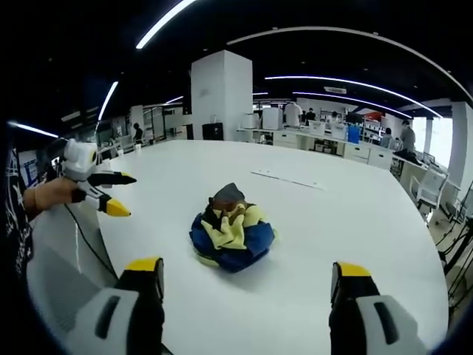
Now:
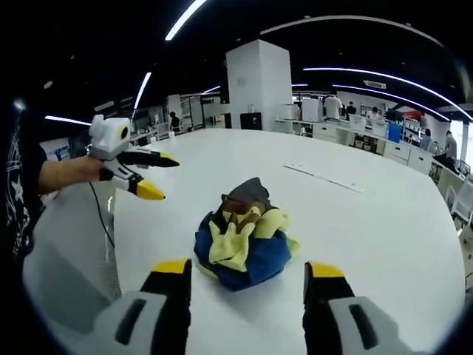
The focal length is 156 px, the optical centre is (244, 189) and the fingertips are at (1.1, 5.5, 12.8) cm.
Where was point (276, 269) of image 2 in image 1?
[264, 249]
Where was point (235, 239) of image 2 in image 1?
[231, 228]
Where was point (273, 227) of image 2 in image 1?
[256, 218]
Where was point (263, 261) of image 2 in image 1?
[257, 240]
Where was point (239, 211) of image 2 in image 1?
[226, 208]
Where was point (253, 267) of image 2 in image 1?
[251, 245]
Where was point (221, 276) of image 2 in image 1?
[222, 260]
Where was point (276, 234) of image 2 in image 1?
[259, 223]
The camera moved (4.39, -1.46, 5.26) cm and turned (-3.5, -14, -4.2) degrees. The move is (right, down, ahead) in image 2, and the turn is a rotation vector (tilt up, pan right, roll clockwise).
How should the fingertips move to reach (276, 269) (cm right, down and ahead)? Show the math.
In image 1: (264, 249)
Lens distortion: too large to triangulate
Depth ≈ 15.4 cm
Right of the camera ≈ 3.5 cm
Down from the camera ≈ 8.9 cm
From the fingertips = (right, down, depth) − fingertips = (3.5, 8.9, 15.4) − (1.1, 5.5, 12.8) = (2.4, 3.4, 2.6) cm
Would closing now pinch that exact spot? no
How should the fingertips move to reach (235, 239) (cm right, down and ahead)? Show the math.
In image 1: (231, 228)
Lens distortion: small
Corrected for the turn = (231, 228) rotated by (3.5, 14, 4.2) degrees = (267, 219)
Parallax in x = 267 − 235 = 32 px
Pixels from centre = 267 − 244 = 23 px
Depth = (focal length × move right − pixels from centre × move ahead) ÷ parallax = (156 × 4.39 − 23 × 5.26) ÷ 32 = (684.84 − 120.98) ÷ 32 = 563.86 ÷ 32 = 17.6 cm
Right of the camera ≈ -1.1 cm
Down from the camera ≈ 5.9 cm
From the fingertips = (right, down, depth) − fingertips = (-1.1, 5.9, 17.6) − (1.1, 5.5, 12.8) = (-2.2, 0.4, 4.8) cm
Would closing now pinch that exact spot? no
